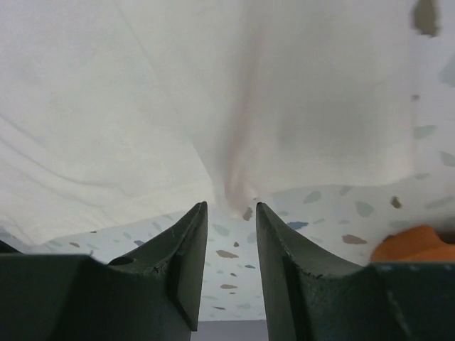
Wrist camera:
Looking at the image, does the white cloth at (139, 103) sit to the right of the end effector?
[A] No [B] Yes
A
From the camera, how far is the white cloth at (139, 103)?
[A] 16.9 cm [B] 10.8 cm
A
